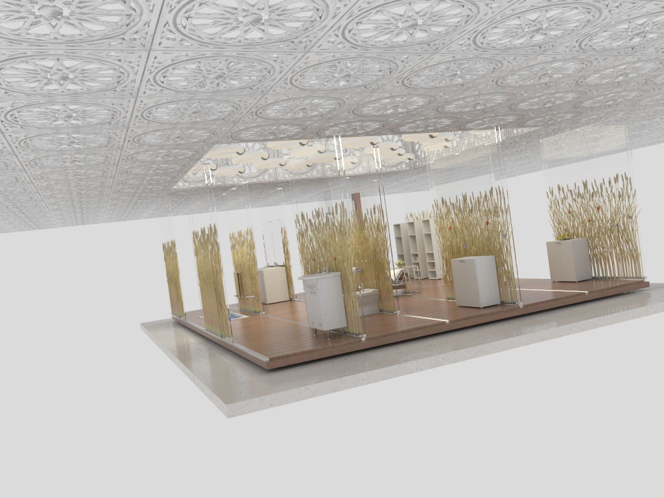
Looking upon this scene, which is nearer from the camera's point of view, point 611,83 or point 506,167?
point 611,83

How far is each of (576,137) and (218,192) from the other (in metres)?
8.16

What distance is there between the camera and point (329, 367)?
646 centimetres

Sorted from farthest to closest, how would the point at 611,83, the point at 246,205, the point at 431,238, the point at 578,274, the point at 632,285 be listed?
the point at 431,238, the point at 246,205, the point at 578,274, the point at 632,285, the point at 611,83

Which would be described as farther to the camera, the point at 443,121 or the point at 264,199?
the point at 264,199

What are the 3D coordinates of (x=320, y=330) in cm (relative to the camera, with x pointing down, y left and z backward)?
(116, 17, -823)

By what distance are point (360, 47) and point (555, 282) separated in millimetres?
7025

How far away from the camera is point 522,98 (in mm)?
7621

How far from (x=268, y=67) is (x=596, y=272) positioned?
24.1 ft

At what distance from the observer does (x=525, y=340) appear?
22.6 feet

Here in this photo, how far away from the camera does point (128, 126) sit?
6341mm

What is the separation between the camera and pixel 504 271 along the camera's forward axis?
8262 mm

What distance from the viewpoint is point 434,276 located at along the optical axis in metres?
14.2

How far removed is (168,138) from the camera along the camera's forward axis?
724cm

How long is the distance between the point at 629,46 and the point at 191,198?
258 inches

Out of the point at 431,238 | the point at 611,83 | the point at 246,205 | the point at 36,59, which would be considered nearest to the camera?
the point at 36,59

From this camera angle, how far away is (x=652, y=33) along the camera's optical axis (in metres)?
5.43

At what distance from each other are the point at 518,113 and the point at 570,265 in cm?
291

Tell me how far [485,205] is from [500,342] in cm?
247

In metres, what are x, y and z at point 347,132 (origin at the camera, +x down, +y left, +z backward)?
(-1.71, -0.22, -8.44)

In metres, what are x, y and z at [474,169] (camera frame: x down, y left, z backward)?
(-1.19, -2.13, -8.60)

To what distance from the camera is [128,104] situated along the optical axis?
5.53 m
